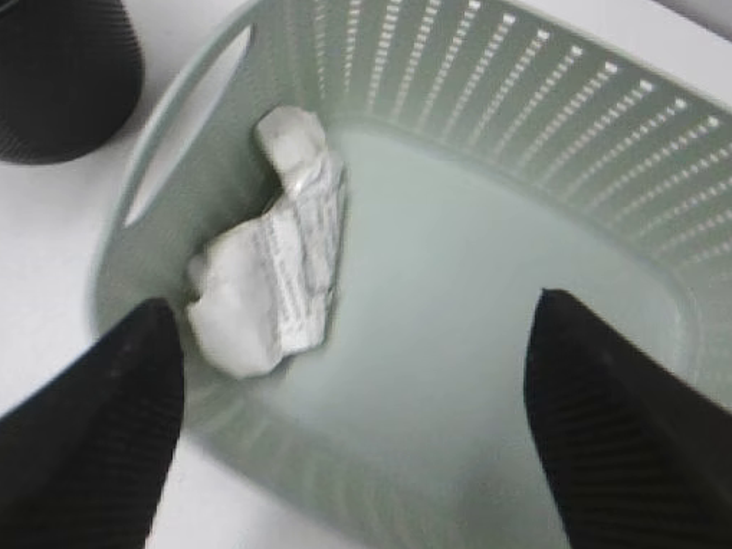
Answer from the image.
If I want the jaws centered on the basket located at (x=508, y=74) vertically in the wrist view, how far up or down do I go, in centimetres? No need to be exact. Say it as you would aloud. Up: two centimetres
Along the line the hand is pointing, how far ahead of the fingertips does the basket located at (x=508, y=74) lie, in centimetres? No need to be exact. Say it as you would aloud. Eleven centimetres
sideways move needed to align with the basket located at (x=508, y=74), in centimetres? No need to be exact. Say it as you would aloud. Right: five centimetres
